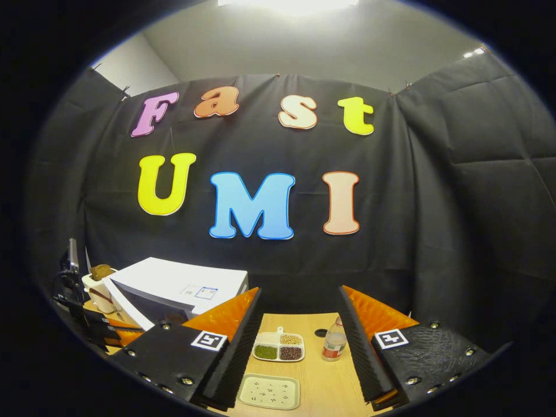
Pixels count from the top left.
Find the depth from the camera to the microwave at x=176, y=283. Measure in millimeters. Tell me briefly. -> Maybe 424 mm.
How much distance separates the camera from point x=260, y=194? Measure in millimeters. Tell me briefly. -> 741 mm or so.
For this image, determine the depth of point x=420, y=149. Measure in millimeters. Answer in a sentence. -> It's about 611 mm away.
